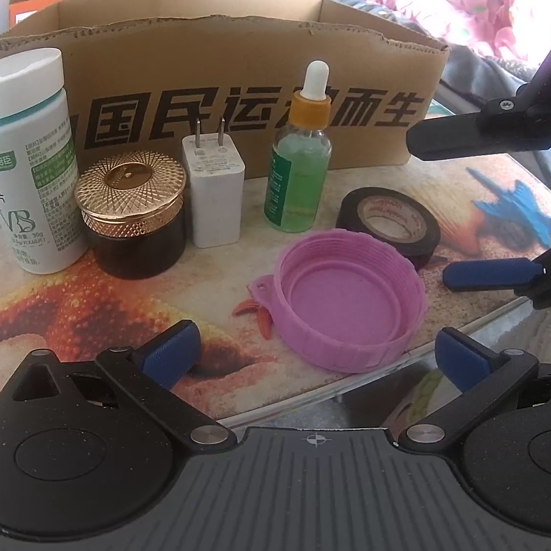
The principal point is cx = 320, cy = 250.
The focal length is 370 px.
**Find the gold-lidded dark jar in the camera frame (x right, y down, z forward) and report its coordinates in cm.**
(-7.5, -0.9, 13.5)

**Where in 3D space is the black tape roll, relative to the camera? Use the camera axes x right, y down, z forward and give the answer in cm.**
(4.2, -1.4, 22.2)

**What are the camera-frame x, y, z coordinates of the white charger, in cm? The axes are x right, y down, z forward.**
(-4.8, -2.2, 16.3)

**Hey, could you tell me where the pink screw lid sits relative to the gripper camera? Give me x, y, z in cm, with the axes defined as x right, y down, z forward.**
(1.5, 2.8, 16.7)

